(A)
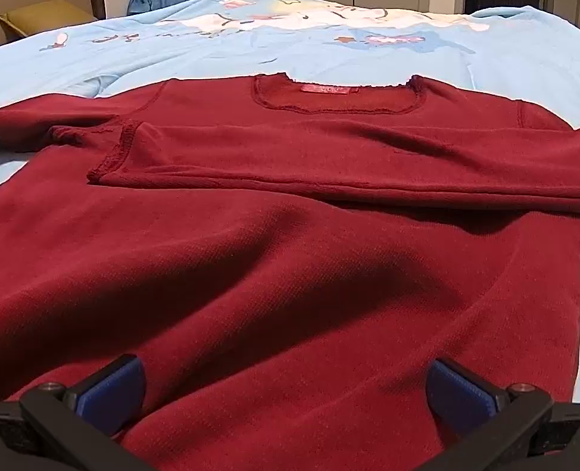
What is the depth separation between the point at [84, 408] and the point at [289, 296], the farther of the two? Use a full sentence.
The offset in depth of the point at [289, 296] relative to the point at [84, 408] is 80 mm.
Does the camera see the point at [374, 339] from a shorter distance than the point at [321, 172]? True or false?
True.
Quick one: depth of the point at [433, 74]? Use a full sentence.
Measured from the camera, the point at [433, 74] is 521 mm away.
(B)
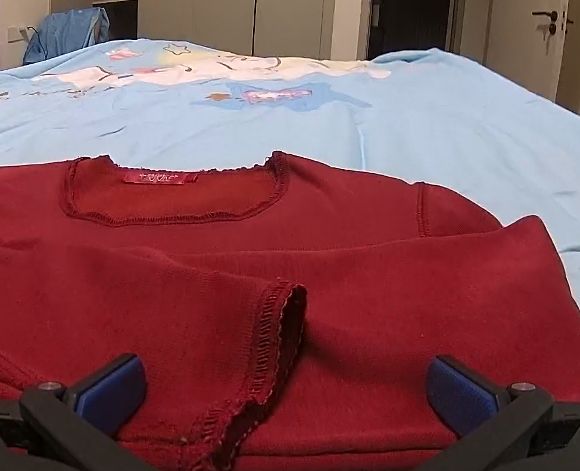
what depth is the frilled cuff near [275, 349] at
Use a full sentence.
The camera depth at the frilled cuff near [275, 349] is 139 mm.
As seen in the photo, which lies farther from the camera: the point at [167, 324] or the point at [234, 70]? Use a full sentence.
From the camera's viewpoint, the farther of the point at [167, 324] and the point at [234, 70] is the point at [234, 70].
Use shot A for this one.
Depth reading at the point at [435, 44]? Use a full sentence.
Measured from the camera, the point at [435, 44] is 723 mm away.
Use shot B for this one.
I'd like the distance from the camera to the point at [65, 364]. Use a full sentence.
The point at [65, 364] sits 138 mm from the camera.
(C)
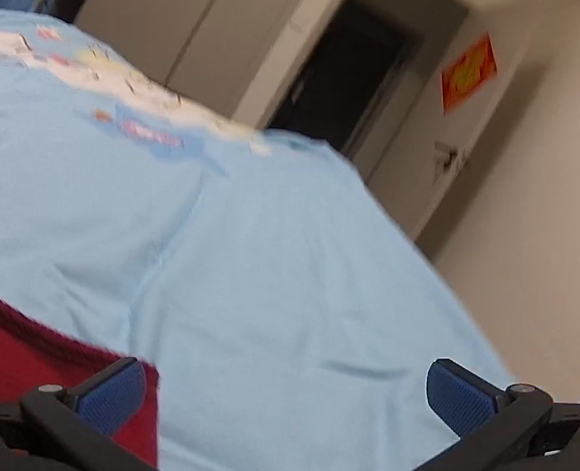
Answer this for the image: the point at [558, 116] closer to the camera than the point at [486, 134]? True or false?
True.
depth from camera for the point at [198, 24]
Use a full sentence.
The distance between the lens and the point at [198, 24] is 2606 mm.
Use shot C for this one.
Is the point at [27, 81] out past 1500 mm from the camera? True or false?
False.
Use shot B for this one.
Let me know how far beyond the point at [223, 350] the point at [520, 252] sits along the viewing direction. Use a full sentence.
The range offset of the point at [520, 252] beyond the point at [223, 350] is 58 mm.
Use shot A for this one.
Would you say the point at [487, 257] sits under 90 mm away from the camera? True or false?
False.
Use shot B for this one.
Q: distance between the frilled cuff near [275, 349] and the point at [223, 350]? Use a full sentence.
The 3D distance between the frilled cuff near [275, 349] and the point at [223, 350] comes to 18 mm.
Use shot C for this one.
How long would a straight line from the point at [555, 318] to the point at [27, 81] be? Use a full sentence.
The vector from the point at [555, 318] to the point at [27, 81] has a length of 1835 mm.
